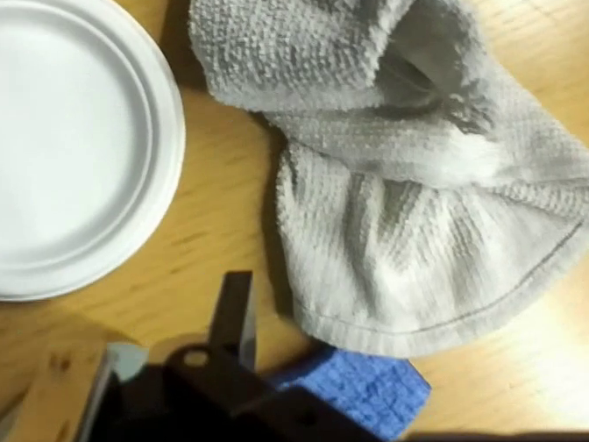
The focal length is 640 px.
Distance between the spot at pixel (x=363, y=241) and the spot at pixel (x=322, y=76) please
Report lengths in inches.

4.2 inches

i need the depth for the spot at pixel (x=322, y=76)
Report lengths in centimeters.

28.1 centimeters

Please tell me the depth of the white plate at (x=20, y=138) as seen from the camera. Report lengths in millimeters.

349 millimeters

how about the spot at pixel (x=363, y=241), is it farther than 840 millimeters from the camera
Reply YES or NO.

NO

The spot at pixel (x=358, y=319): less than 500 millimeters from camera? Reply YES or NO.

YES

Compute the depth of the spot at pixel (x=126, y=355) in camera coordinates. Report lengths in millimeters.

340 millimeters

